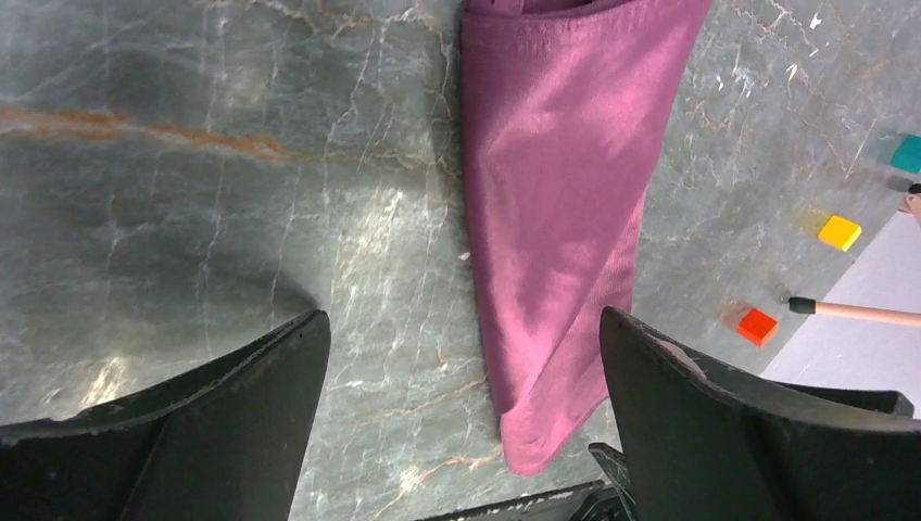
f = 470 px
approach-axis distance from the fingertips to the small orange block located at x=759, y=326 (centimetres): 17
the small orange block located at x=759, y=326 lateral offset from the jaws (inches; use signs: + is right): 12
